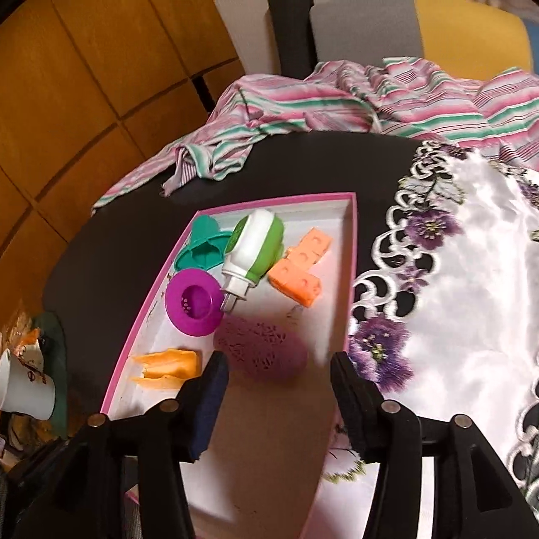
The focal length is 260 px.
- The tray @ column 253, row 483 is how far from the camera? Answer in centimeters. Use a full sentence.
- The z-distance from the camera to the tray @ column 253, row 483 is 13.5 centimeters.
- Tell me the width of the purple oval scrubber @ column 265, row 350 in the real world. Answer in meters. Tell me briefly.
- The purple oval scrubber @ column 265, row 350 measures 0.037 meters across.
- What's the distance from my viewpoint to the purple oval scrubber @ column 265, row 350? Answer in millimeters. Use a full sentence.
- Relative to the camera, the purple oval scrubber @ column 265, row 350 sits at a depth of 156 millimeters.
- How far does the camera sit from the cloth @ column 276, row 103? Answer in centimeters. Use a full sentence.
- Looking through the camera, the cloth @ column 276, row 103 is about 45.3 centimeters away.
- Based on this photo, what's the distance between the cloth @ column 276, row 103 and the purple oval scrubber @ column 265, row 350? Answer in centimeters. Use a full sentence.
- The cloth @ column 276, row 103 and the purple oval scrubber @ column 265, row 350 are 53.8 centimeters apart.
